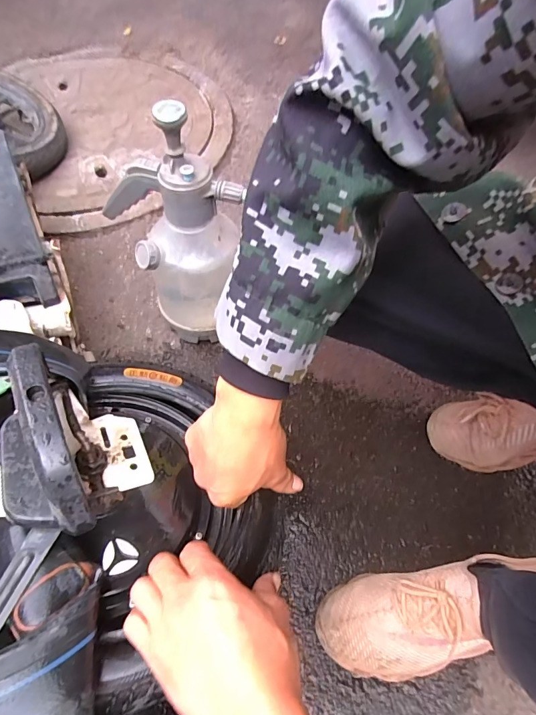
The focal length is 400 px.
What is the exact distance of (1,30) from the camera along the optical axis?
4.466 ft

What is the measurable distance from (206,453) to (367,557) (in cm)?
32.7

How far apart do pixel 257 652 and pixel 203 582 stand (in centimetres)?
5.7

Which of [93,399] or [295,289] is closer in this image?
[295,289]

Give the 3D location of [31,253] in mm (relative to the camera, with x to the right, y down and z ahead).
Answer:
(-291, -123, 491)

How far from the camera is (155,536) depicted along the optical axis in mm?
346

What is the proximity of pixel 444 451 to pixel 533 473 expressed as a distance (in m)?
0.143

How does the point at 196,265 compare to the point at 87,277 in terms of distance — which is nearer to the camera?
the point at 196,265

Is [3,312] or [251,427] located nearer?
[251,427]

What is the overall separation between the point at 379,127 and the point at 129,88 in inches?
50.33

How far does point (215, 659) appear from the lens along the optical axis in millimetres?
223

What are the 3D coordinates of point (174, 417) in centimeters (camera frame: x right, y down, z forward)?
(-11.3, 7.5, 46.0)

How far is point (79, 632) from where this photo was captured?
0.806ft

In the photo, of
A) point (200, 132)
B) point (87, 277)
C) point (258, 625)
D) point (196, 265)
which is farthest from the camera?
point (200, 132)

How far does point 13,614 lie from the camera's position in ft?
0.826

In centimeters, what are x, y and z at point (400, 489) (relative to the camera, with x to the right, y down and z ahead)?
(19.6, 20.1, 57.9)

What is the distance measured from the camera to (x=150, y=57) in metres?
1.269

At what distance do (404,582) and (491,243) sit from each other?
14.39 inches

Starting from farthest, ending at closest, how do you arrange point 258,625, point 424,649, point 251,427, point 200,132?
point 200,132 → point 424,649 → point 251,427 → point 258,625

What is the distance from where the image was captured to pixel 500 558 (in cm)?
45.5

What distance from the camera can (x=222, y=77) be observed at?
1.219 meters

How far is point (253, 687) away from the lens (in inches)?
8.17

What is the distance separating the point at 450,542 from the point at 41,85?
147.5cm
